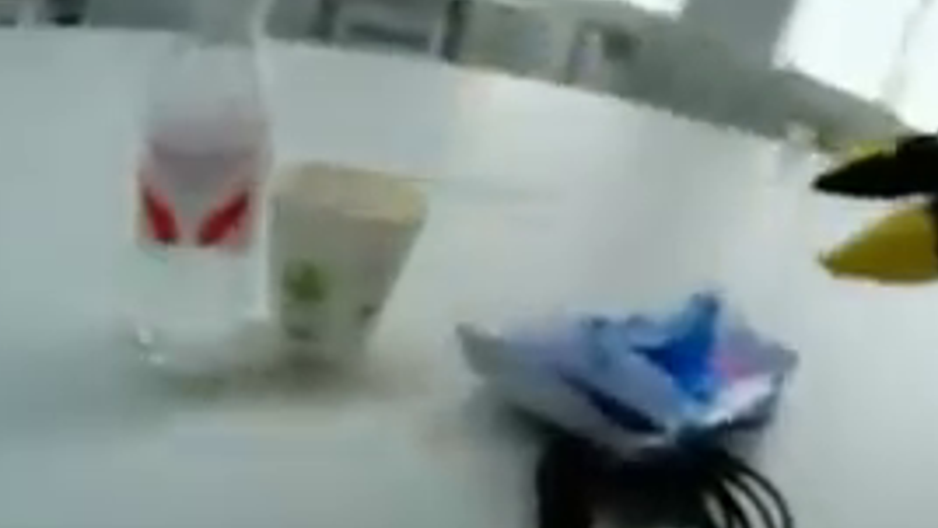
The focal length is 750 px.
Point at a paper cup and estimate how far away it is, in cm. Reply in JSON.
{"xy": [344, 225], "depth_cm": 30.3}
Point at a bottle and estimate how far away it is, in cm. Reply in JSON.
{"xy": [204, 148], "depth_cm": 25.8}
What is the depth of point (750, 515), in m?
0.348
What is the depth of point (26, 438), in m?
0.247
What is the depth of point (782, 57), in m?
2.755
